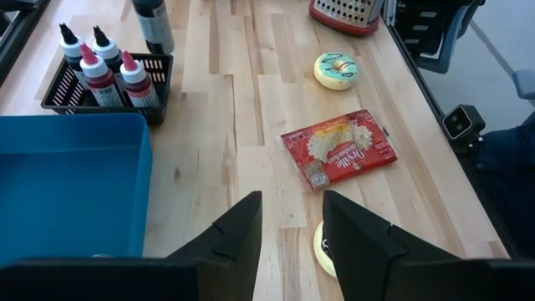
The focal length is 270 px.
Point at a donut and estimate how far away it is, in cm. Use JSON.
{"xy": [335, 66], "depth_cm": 49.3}
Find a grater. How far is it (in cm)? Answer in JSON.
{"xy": [349, 16], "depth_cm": 56.1}
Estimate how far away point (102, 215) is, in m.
0.34
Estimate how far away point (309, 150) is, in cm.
40.0
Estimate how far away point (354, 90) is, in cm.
50.2
